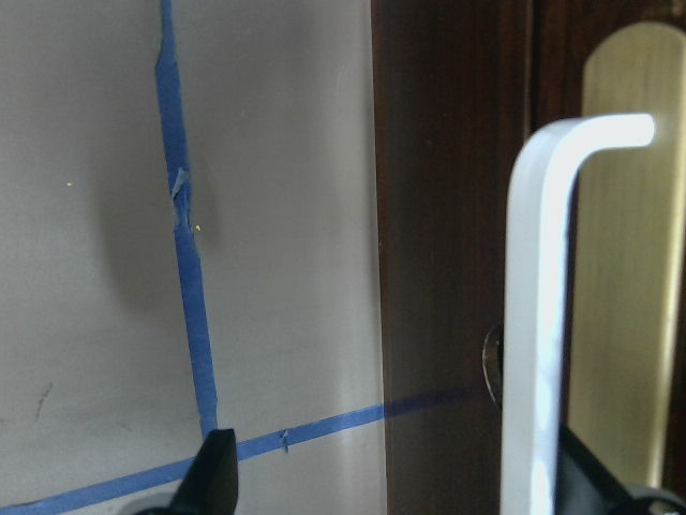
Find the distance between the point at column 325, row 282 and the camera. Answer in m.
0.268 m
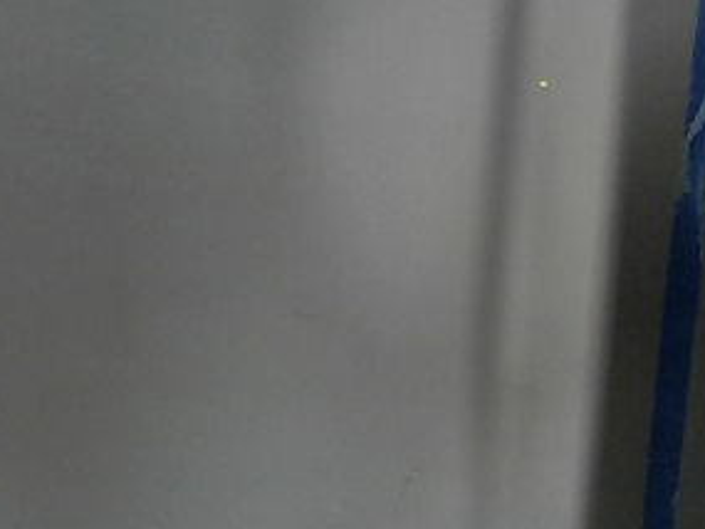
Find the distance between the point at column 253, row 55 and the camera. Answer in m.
0.254 m
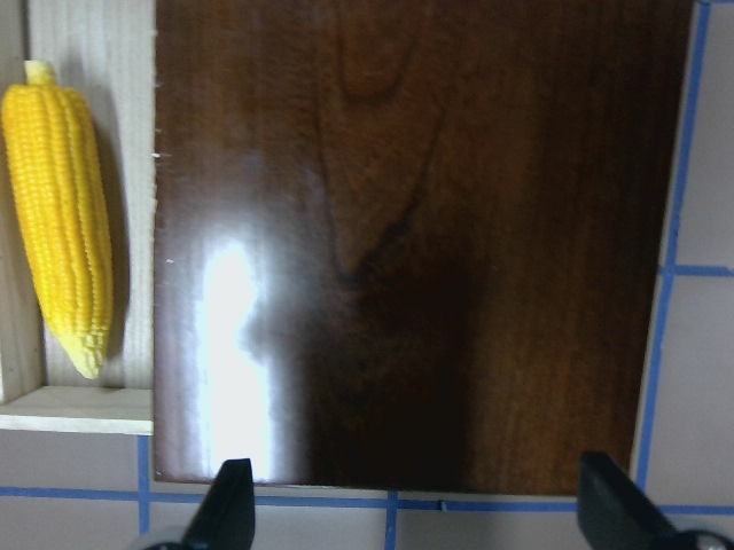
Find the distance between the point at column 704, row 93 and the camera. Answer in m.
0.464 m
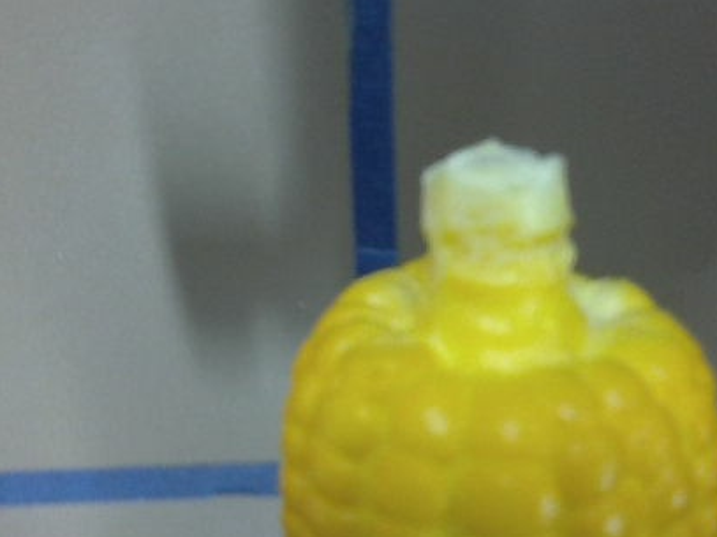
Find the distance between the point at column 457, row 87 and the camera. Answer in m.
0.191 m
